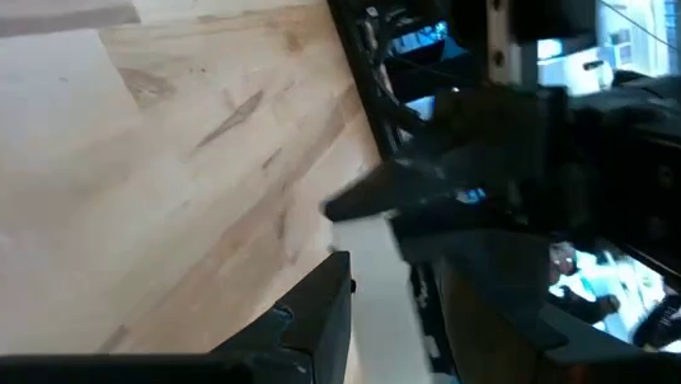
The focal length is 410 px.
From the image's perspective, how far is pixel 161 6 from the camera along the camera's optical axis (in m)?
0.235

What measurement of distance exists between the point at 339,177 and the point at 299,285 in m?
0.337

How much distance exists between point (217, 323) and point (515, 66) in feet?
0.629

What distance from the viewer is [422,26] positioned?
0.531 m

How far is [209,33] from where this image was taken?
10.64 inches

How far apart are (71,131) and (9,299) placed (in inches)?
2.70

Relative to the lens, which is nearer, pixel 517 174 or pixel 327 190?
pixel 517 174

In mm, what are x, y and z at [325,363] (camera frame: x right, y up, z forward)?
(-3, -31, 74)

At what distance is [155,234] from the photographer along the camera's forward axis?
0.200 m

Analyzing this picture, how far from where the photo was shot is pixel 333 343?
8.0 centimetres

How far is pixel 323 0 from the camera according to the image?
0.481 m

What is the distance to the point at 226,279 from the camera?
238 millimetres

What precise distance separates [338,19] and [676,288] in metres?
0.456

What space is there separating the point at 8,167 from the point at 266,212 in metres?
0.156

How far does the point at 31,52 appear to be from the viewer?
164 millimetres

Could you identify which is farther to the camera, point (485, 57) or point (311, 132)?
point (311, 132)

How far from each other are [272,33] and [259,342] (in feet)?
1.084

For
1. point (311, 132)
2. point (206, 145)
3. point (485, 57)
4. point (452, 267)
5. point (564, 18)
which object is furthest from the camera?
point (311, 132)

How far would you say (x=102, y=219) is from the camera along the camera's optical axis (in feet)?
0.578

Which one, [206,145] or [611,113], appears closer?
[611,113]

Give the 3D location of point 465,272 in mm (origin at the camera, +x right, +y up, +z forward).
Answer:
(27, -17, 87)

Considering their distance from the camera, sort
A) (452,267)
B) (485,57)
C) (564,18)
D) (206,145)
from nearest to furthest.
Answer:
(452,267)
(564,18)
(485,57)
(206,145)

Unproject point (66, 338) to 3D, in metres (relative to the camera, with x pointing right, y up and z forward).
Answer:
(-0.101, -0.054, 0.154)
